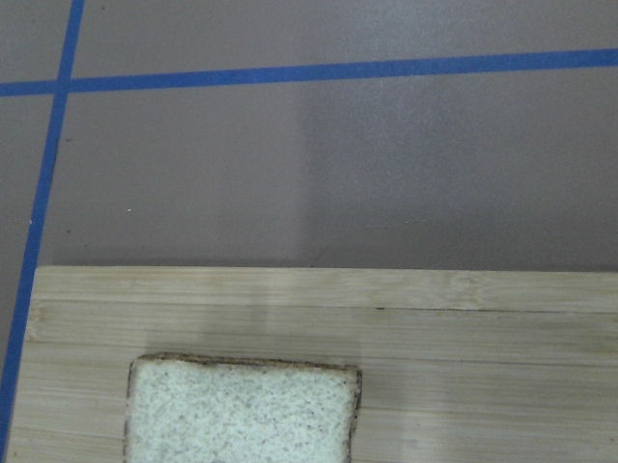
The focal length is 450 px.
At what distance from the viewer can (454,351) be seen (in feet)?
0.679

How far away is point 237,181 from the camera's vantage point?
0.863 ft

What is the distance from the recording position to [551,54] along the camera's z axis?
24.6 centimetres

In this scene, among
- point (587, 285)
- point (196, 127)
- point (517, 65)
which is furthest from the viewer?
point (196, 127)

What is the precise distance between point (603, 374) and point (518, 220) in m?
0.080

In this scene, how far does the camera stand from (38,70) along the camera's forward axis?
30.7cm

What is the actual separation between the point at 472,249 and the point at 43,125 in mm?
280

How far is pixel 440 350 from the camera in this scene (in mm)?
208

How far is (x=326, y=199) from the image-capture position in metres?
0.251

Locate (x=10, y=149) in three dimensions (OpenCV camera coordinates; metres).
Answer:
(-0.200, -0.054, 0.297)

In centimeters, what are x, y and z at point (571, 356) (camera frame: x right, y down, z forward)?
(11.6, 5.6, 19.8)

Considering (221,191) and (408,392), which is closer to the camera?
(408,392)

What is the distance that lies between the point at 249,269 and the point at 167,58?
157mm

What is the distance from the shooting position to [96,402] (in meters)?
0.232

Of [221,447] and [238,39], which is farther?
[238,39]

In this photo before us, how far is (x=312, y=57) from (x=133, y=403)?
0.706ft

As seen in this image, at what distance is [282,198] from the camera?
0.256 metres

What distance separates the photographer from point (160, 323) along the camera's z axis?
235 millimetres

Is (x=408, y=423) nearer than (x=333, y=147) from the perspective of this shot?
Yes

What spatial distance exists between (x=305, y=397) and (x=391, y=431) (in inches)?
1.68

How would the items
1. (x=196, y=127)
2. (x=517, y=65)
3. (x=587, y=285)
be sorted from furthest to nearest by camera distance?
(x=196, y=127) → (x=517, y=65) → (x=587, y=285)

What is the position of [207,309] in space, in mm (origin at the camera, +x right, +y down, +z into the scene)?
(-54, 41, 232)

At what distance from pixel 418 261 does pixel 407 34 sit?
136mm
